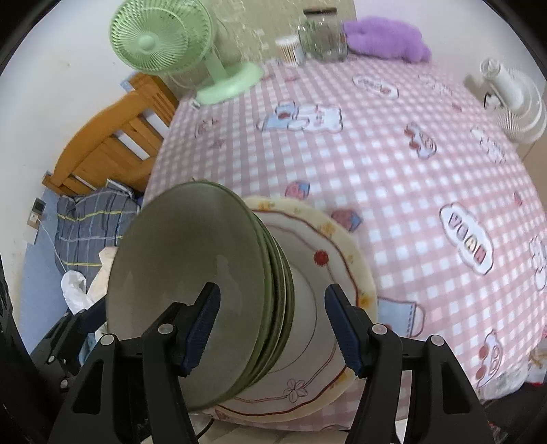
Point (296, 244) nearer to the lens than point (171, 268)?
No
How far from the camera would you say point (395, 89) is?
Around 26.4 cm
Checking: how far is point (318, 128) from my camera right now?
Around 27.0 cm
need distance point (318, 128) to point (296, 244)
Around 19.4 cm
How far does the camera sit from point (387, 302)?
Around 17.0 cm
